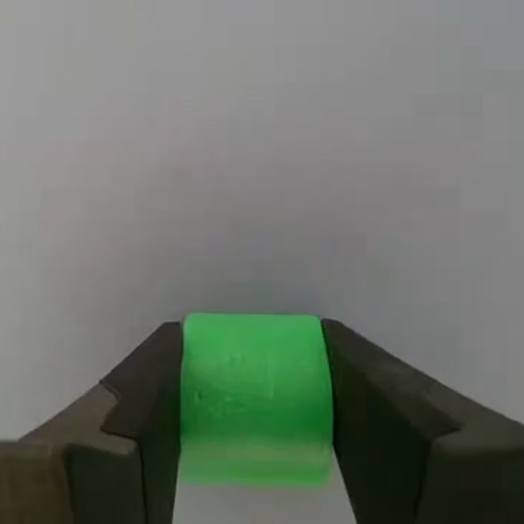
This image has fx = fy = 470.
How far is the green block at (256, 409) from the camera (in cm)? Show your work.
Physical size ≈ 3.4 cm
Edges: (256, 315), (256, 483)
Size in the image = 483 - 315 = 168 px
Distance = focal length · physical size / size in the image = 470 · 3.4 / 168 = 9.5 cm
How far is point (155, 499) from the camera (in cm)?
7.3
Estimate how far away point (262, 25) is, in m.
0.107
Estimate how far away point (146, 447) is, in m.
0.066
